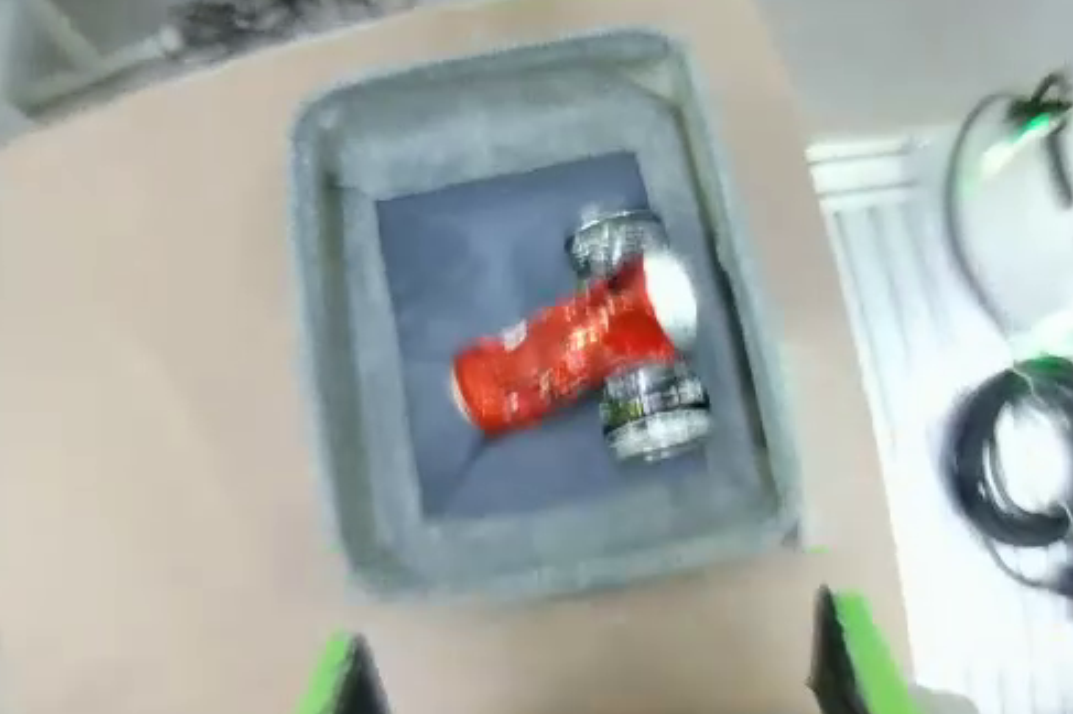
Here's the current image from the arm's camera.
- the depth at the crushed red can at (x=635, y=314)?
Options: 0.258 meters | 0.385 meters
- 0.385 meters
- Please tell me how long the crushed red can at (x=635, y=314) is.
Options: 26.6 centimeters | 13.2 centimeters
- 13.2 centimeters
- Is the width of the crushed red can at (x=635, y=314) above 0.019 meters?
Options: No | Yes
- Yes
